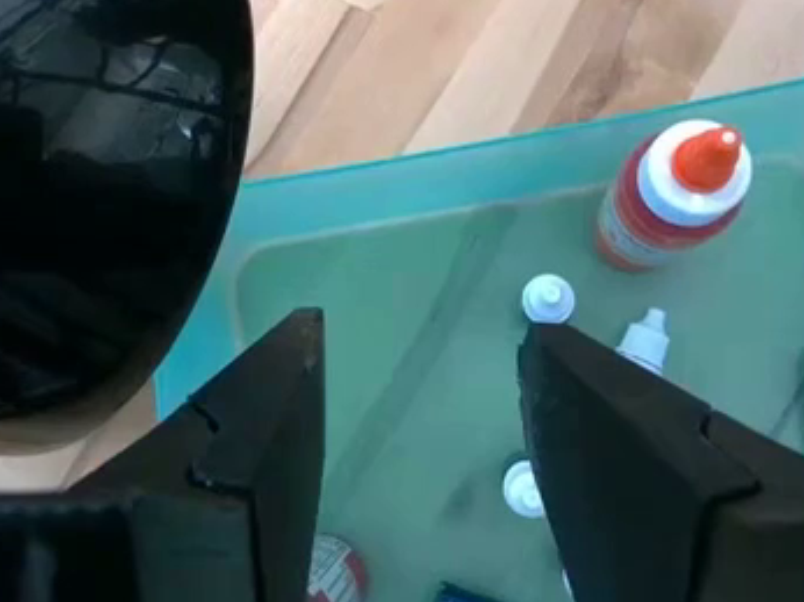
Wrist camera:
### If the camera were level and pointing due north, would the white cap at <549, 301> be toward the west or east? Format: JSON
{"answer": "east"}

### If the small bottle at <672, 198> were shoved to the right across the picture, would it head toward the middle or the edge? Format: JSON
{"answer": "the edge"}

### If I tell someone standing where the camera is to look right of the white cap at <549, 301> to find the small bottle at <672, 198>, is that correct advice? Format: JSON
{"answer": "yes"}

